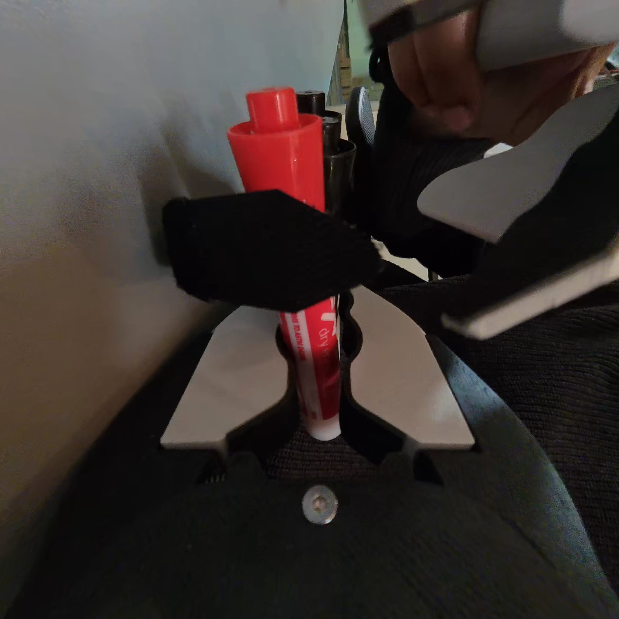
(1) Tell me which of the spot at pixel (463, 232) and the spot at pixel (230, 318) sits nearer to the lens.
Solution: spot at pixel (230, 318)
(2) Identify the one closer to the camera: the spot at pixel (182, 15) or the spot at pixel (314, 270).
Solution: spot at pixel (314, 270)
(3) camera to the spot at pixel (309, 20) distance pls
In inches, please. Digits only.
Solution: 9.6
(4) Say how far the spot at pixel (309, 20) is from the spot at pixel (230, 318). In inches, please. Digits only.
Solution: 11.2
